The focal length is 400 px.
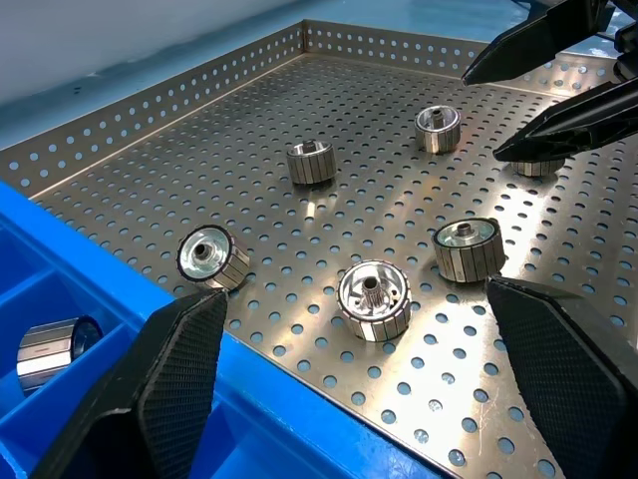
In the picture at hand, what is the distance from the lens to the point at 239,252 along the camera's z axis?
23.2 cm

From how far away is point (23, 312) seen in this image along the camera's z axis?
0.18 meters

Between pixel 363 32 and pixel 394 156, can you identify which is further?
pixel 363 32

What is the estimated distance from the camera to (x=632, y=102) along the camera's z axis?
0.506 ft

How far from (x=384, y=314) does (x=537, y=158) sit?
0.11 metres

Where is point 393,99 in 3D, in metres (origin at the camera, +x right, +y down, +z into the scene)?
(0.076, -0.149, 0.403)

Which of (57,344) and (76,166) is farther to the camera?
(76,166)

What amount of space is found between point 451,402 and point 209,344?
125 millimetres

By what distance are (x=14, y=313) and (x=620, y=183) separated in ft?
1.25

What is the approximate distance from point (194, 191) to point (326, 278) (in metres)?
0.14

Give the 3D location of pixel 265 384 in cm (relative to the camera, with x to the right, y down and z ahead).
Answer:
(-1.6, 4.2, 11.6)

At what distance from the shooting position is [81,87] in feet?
1.52

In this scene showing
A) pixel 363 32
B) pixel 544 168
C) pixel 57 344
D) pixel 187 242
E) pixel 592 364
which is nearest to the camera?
pixel 592 364

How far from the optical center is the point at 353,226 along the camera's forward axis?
0.27 m

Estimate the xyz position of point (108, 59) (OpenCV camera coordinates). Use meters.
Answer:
(-0.274, -0.238, 0.496)

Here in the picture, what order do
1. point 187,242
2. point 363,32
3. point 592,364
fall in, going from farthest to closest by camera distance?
point 363,32, point 187,242, point 592,364

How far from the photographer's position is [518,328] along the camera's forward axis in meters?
0.09

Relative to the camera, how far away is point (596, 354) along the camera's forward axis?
65 millimetres

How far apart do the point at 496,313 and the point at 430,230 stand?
163mm

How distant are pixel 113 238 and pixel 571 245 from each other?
0.992ft

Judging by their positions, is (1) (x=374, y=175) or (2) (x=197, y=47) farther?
(2) (x=197, y=47)

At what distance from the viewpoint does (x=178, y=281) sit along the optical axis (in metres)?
0.24

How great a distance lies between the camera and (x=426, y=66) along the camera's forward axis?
17.40 inches
